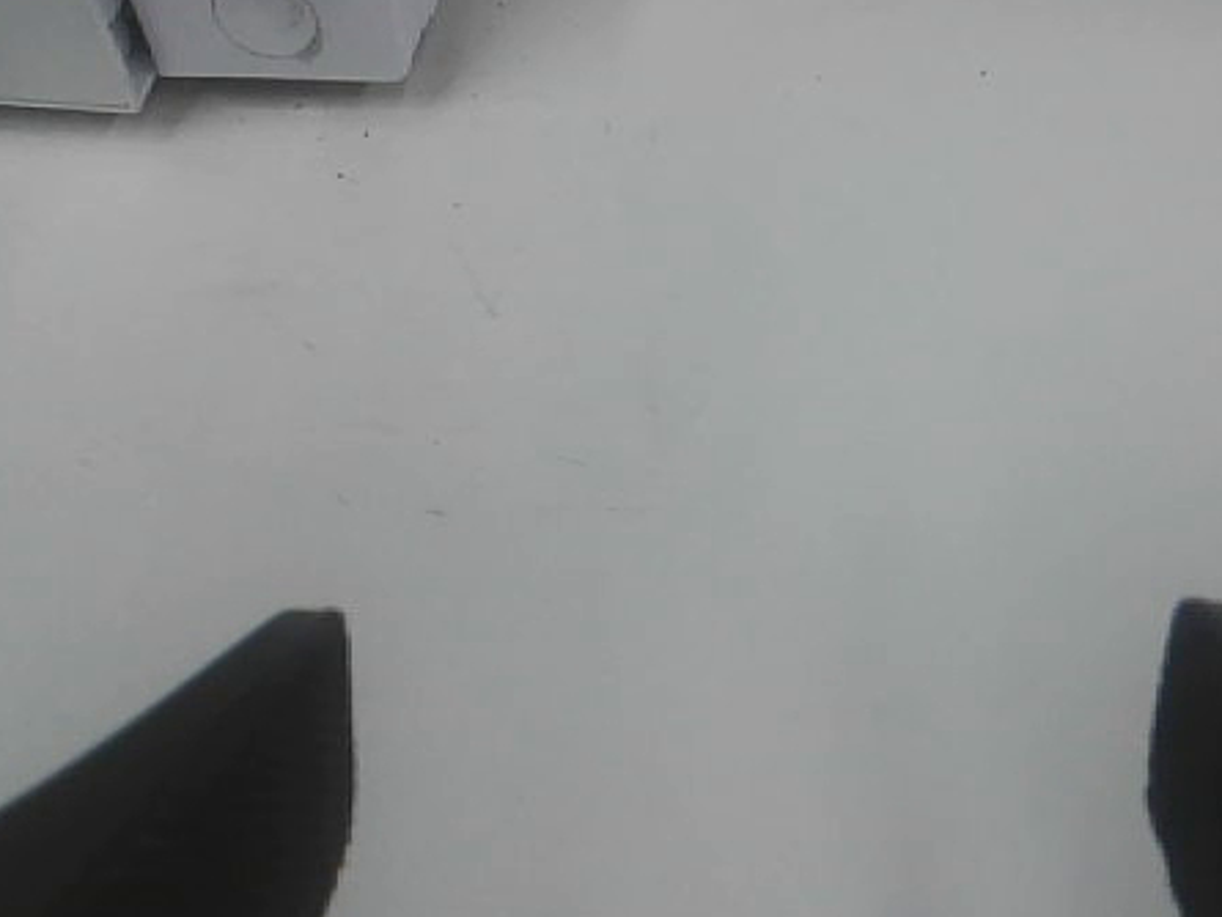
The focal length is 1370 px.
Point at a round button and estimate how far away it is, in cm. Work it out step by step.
Position in the image: (264, 15)
Endpoints: (215, 16), (317, 16)
Span in the image = 317 - 215 = 102 px
True span: about 3.6 cm
Distance = focal length * true span / span in the image = 1370 * 3.6 / 102 = 48.4 cm
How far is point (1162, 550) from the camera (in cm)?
40.4
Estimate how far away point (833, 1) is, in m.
0.581
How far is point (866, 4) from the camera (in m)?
0.580
